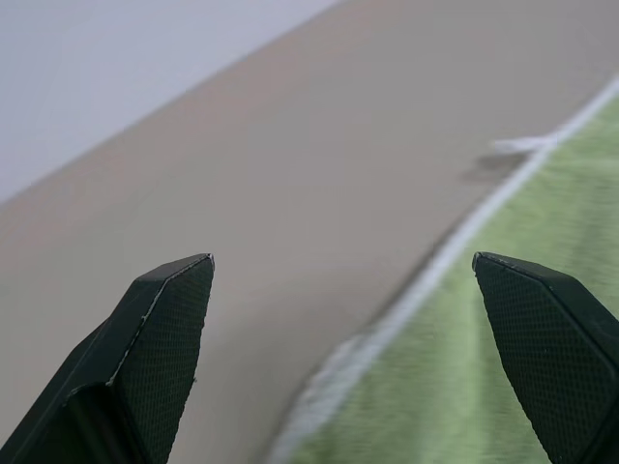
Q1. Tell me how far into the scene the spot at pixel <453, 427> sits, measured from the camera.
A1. 153 millimetres.

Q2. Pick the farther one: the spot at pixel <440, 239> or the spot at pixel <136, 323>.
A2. The spot at pixel <440, 239>.

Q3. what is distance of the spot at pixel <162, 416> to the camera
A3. 69 millimetres.

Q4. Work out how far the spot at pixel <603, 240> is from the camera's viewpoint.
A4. 189 millimetres.

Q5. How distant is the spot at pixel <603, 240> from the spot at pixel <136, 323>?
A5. 216 millimetres.

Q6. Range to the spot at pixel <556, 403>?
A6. 69 millimetres.

